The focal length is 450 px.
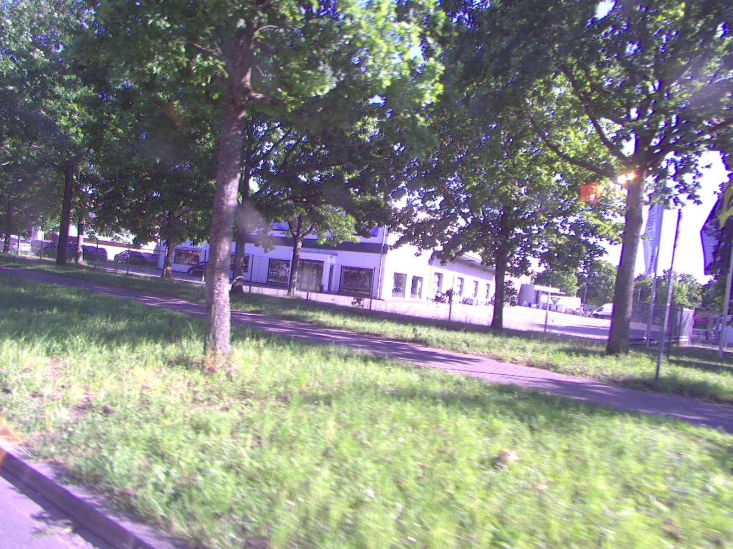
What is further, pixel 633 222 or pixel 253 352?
pixel 633 222

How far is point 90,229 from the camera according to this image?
29.7 metres

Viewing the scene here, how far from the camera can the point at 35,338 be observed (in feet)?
19.7

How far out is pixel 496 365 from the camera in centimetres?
862

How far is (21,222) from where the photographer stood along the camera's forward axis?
117ft

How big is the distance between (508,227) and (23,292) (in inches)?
553

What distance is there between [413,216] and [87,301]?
10.2 m

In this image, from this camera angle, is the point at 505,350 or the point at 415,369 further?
the point at 505,350

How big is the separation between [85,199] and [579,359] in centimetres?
2762

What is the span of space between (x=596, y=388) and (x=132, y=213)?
2136 cm

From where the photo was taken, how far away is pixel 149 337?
7.74 m

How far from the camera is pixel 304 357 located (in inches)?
266

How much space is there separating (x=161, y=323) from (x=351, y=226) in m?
13.9

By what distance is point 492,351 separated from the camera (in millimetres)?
9808

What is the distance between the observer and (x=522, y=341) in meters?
12.2

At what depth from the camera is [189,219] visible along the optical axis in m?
23.7

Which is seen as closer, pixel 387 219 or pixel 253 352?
pixel 253 352

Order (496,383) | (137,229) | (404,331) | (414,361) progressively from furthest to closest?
(137,229)
(404,331)
(414,361)
(496,383)

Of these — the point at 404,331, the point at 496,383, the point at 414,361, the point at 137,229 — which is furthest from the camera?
the point at 137,229

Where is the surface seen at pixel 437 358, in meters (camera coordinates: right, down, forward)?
(1.36, 1.55, 8.63)

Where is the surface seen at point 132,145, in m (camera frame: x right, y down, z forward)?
(-7.69, -4.06, 14.84)

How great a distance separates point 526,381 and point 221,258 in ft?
16.8

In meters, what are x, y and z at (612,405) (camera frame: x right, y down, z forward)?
(3.45, 1.76, 6.33)
